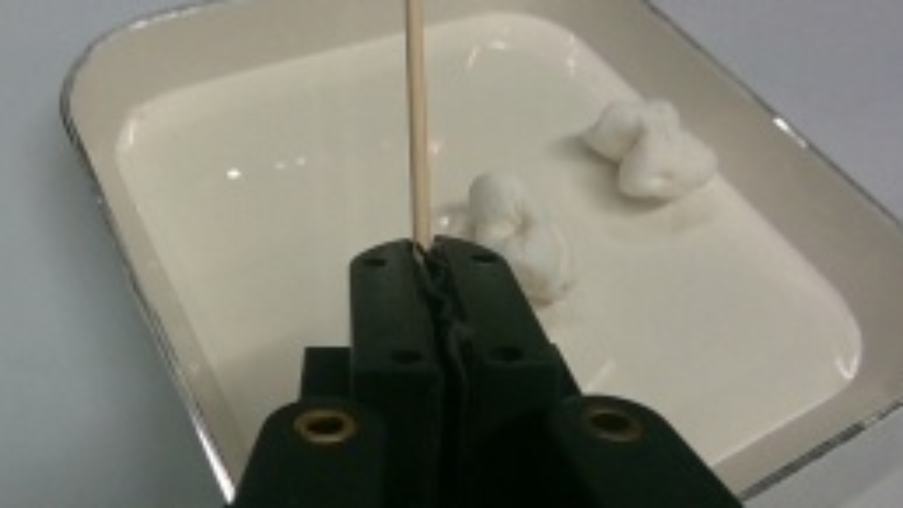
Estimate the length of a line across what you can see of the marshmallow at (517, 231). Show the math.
True size ≈ 3.0 cm
Opposite edges: (473, 186), (569, 283)
Apparent size = √((569 - 473)² + (283 - 186)²) = 136 px
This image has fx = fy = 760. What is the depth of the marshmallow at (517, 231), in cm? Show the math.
Distance from the camera = focal length · true size / apparent size = 760 · 3.0 / 136 = 16.8 cm
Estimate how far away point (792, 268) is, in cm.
17.3
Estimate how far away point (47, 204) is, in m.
0.169
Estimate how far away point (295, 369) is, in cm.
14.8
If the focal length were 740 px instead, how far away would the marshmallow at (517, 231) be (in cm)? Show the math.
Distance from the camera = focal length · true size / apparent size = 740 · 3.0 / 136 = 16.3 cm
